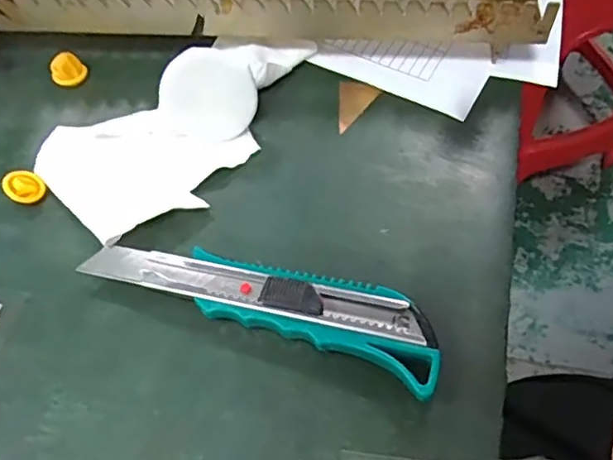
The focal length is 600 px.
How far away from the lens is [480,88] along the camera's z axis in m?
0.38

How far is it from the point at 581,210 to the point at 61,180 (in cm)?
108.0

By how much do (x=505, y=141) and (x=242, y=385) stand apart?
0.687ft

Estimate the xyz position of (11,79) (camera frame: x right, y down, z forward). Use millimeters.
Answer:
(-187, -96, 397)

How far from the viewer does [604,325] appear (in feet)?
3.46

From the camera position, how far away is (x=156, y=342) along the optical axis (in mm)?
300

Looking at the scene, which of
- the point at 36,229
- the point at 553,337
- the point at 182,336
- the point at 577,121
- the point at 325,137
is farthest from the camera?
the point at 577,121

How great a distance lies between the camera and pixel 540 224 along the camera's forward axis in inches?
46.03

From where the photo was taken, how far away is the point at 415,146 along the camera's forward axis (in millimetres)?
357

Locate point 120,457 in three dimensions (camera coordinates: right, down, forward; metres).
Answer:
(-0.081, 0.100, 0.268)

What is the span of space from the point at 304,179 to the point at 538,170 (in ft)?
3.22

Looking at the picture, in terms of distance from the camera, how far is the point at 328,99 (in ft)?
1.25

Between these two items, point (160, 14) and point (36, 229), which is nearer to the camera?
point (36, 229)

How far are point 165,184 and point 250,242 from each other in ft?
0.20

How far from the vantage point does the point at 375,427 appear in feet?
0.89

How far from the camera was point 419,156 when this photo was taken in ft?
1.16

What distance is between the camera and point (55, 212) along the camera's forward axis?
33.6 cm

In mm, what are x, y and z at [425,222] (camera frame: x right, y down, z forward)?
(66, -4, 329)

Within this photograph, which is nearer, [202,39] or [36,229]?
[36,229]

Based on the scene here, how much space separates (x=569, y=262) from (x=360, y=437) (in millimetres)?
981

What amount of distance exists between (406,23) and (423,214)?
4.74 inches

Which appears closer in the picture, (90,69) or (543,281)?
(90,69)

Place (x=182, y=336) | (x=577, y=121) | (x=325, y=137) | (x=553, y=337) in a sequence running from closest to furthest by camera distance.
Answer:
1. (x=182, y=336)
2. (x=325, y=137)
3. (x=553, y=337)
4. (x=577, y=121)
